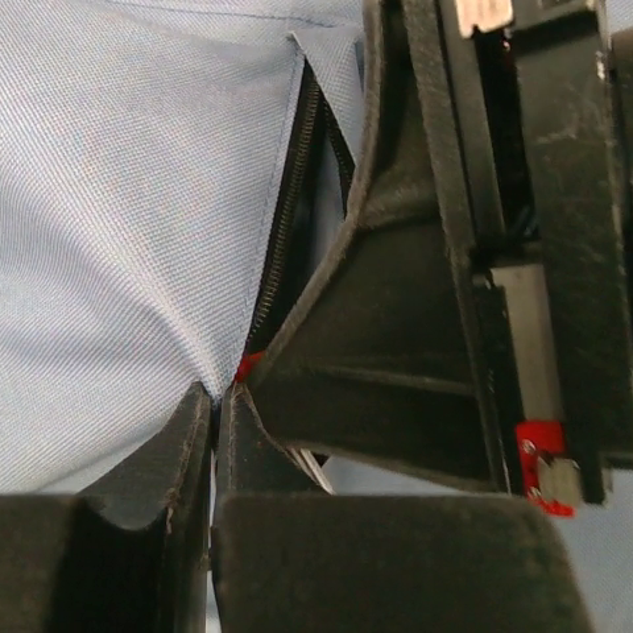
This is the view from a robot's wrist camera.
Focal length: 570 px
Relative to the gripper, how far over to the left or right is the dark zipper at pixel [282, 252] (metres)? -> About 0.017 m right.
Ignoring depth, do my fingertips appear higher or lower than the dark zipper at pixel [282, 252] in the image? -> The fingertips are lower in the image.
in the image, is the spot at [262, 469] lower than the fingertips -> Yes.
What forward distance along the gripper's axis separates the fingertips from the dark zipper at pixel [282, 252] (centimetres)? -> 3.6 cm or so.
